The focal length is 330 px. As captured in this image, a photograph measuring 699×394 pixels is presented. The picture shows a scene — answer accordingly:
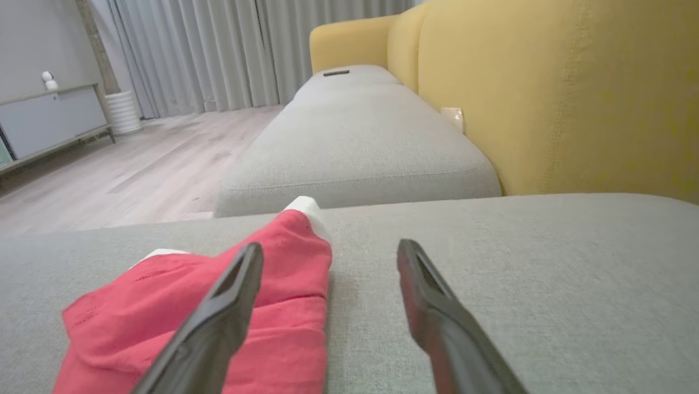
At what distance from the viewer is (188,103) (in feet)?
11.998

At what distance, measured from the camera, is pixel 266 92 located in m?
3.631

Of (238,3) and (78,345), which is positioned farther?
(238,3)

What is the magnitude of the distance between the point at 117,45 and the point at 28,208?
8.357 ft

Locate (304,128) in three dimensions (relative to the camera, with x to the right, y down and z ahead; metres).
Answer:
(-0.113, -0.170, 0.849)

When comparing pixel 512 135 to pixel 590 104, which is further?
pixel 512 135

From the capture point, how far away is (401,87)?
1473mm

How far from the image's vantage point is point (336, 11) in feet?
11.071

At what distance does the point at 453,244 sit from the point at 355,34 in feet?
8.687

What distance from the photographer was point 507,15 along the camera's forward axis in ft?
2.106

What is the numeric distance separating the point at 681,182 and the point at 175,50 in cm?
399.9

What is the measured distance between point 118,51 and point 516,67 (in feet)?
13.178

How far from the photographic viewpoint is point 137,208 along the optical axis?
1.412 m

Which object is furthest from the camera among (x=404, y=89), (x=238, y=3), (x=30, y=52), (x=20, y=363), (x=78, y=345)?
(x=238, y=3)

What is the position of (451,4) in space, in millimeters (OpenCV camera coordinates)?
(302, -573, 1063)

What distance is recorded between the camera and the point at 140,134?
2978 millimetres

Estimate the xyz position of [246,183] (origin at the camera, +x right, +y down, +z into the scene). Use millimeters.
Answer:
(-199, -27, 637)

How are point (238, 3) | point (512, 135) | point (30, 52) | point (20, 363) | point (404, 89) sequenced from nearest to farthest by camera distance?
1. point (20, 363)
2. point (512, 135)
3. point (404, 89)
4. point (30, 52)
5. point (238, 3)

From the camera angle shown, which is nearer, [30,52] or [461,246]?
[461,246]

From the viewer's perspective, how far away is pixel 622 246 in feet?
0.989

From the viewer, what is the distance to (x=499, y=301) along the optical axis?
24.2 centimetres

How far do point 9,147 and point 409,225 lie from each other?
2544 millimetres

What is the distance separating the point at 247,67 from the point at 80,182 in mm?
2165
